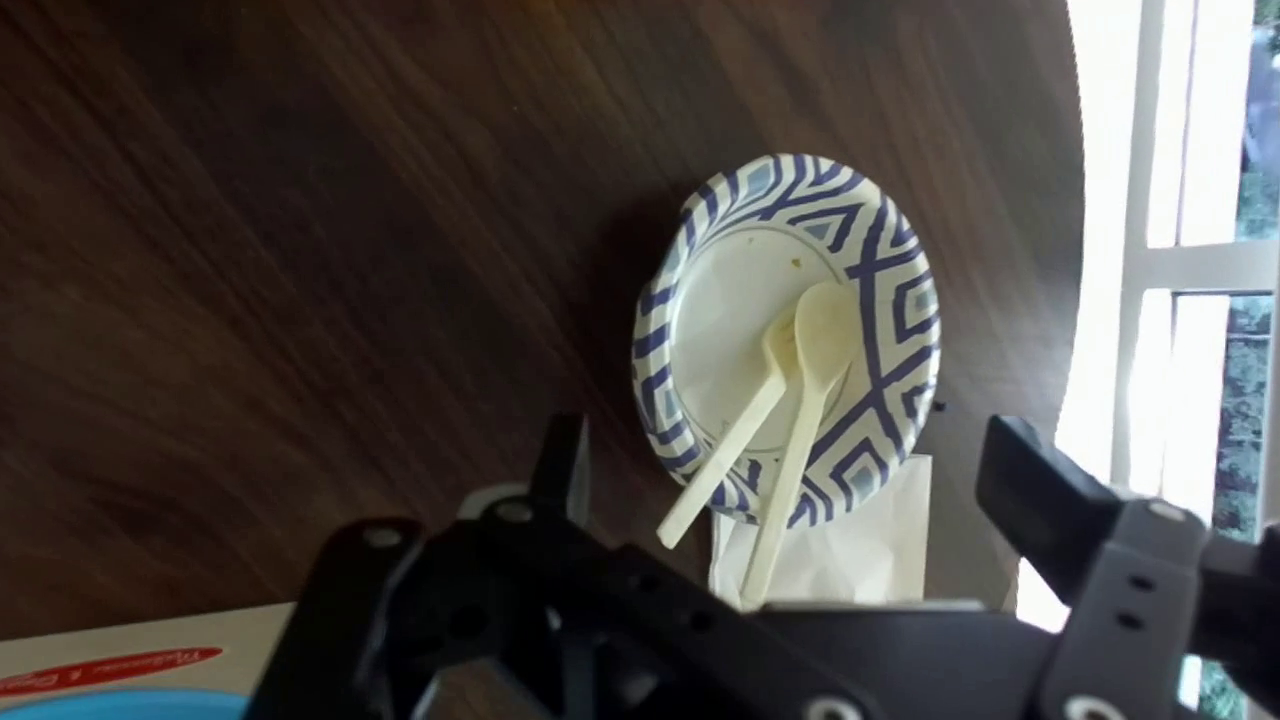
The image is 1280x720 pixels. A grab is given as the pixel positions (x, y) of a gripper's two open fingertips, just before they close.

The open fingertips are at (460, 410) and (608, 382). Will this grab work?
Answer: No

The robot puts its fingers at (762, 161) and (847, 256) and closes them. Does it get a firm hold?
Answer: No

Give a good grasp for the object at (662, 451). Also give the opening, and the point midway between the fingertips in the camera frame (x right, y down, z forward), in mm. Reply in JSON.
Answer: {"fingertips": [[714, 378], [735, 577]], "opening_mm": 90, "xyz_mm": [35, 51, 317]}

